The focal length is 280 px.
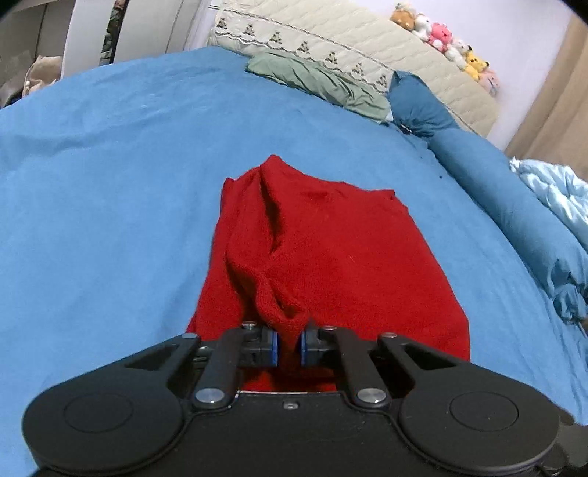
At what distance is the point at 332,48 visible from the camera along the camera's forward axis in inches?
43.99

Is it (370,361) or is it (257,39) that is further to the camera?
(257,39)

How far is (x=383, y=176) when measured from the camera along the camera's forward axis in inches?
19.47

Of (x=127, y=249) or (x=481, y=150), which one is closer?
(x=127, y=249)

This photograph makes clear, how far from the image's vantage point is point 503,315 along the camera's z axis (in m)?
0.316

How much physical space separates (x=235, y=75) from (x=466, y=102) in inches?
56.34

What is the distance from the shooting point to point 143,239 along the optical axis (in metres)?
0.172

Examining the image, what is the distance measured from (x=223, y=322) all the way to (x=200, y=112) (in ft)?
1.212

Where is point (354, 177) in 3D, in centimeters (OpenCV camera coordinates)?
(10.0, -12.9, 42.0)

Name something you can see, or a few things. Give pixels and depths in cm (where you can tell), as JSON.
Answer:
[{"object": "dark blue pillow", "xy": [423, 106], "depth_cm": 117.0}, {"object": "rolled blue duvet", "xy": [526, 217], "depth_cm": 55.9}, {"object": "green cloth", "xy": [316, 83], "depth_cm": 92.7}, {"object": "red knit garment", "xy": [331, 253]}, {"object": "quilted headboard", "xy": [331, 40], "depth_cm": 109.3}, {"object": "blue bed sheet", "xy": [103, 206], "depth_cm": 17.4}]

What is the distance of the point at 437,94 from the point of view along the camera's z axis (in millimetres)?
1241

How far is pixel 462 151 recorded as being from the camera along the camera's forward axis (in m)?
0.862

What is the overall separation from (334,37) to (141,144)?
4.517 ft

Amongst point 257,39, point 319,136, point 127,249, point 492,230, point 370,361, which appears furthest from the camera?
point 257,39

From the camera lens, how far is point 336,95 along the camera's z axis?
3.127 ft

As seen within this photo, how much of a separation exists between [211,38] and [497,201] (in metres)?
1.496

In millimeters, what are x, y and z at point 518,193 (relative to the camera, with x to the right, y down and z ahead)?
(689, -197, 611)

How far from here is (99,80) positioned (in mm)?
329
